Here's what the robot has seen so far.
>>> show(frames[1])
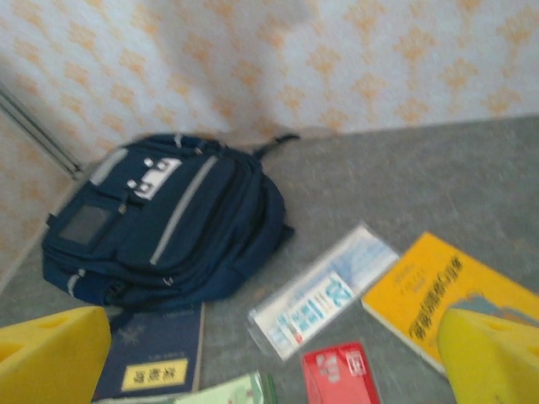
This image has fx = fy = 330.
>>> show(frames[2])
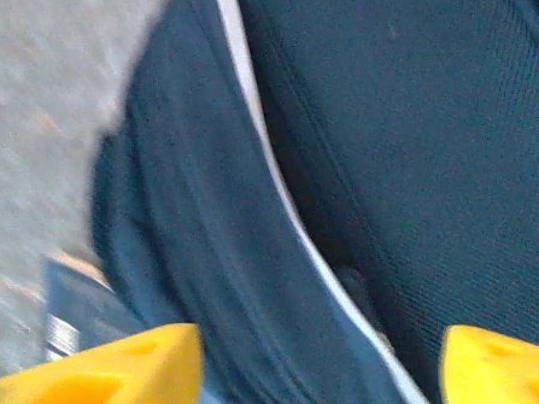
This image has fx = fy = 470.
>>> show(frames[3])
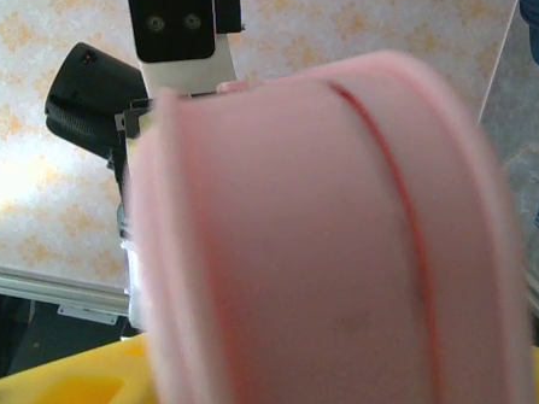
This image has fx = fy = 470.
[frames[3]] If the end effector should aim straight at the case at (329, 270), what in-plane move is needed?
1 mm to the right, 38 mm up

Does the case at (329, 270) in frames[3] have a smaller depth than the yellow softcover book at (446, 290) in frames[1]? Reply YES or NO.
YES

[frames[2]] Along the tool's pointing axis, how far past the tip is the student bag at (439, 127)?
100 mm

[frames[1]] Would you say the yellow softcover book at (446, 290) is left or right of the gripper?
right

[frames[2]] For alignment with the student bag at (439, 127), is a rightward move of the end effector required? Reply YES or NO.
YES

